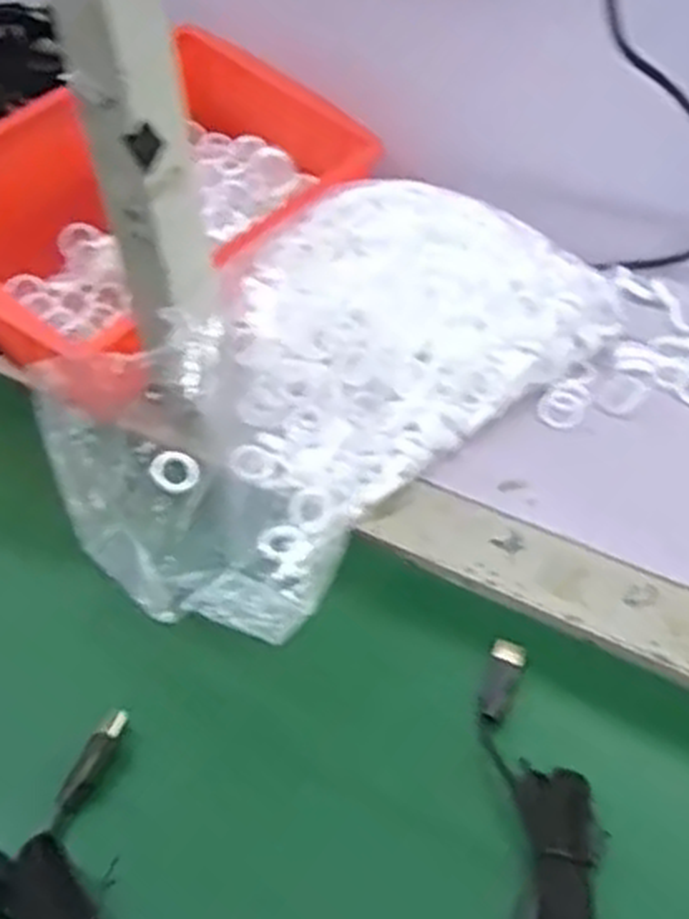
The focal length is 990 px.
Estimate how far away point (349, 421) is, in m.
0.54
